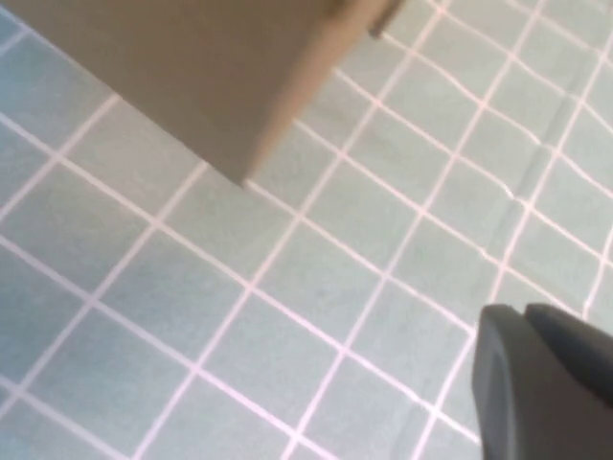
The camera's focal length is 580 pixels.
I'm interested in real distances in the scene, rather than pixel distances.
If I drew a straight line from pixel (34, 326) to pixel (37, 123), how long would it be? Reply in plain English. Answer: From pixel (34, 326) to pixel (37, 123) it is 8.7 centimetres.
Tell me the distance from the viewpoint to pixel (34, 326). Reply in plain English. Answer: The range from the camera to pixel (34, 326) is 22.0 centimetres.
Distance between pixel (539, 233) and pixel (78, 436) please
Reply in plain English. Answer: The segment joining pixel (539, 233) and pixel (78, 436) has a length of 23.4 centimetres.
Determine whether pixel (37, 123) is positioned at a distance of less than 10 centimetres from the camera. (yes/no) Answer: no
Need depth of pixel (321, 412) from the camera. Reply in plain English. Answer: The camera sees pixel (321, 412) at a depth of 23.9 centimetres.
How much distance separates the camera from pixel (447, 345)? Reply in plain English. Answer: Measured from the camera, pixel (447, 345) is 26.4 centimetres away.
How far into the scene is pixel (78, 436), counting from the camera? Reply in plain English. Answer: The distance from the camera to pixel (78, 436) is 21.2 centimetres.
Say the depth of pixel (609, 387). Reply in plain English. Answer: Pixel (609, 387) is at a depth of 8.3 centimetres.
